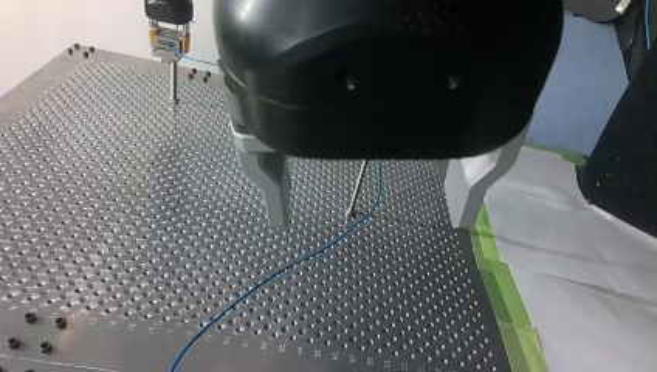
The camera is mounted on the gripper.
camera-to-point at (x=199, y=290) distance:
55.4 cm.
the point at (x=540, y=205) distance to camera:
89.4 cm.
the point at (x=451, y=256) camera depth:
70.3 cm.
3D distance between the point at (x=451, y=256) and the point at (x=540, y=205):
29.7 cm.
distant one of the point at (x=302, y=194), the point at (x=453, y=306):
The point at (x=302, y=194).
